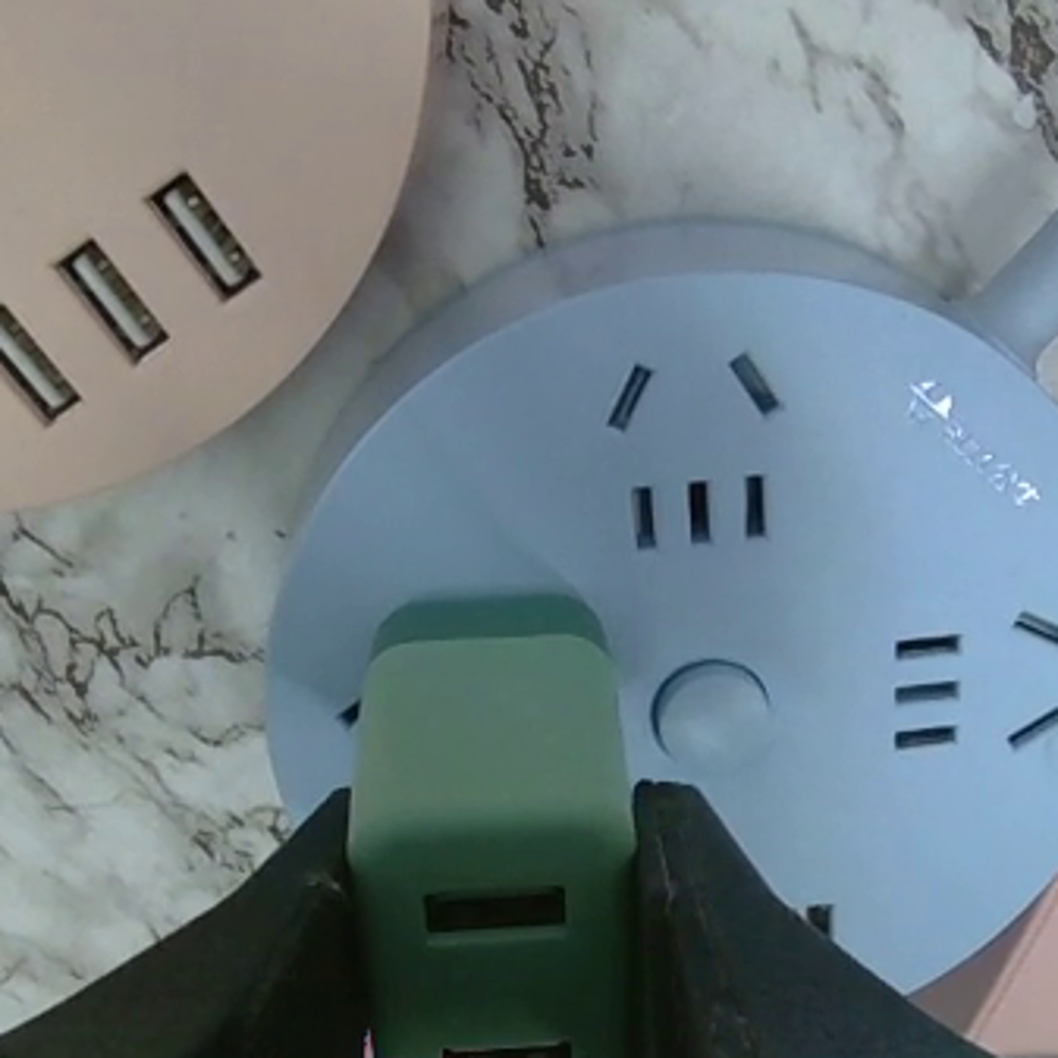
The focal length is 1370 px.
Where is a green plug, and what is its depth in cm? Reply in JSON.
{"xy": [485, 704], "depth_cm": 13.5}
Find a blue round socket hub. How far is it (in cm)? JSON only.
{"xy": [808, 475], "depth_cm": 15.4}
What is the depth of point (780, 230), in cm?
16.5
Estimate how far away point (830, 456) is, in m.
0.153
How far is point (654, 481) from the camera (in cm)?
15.2
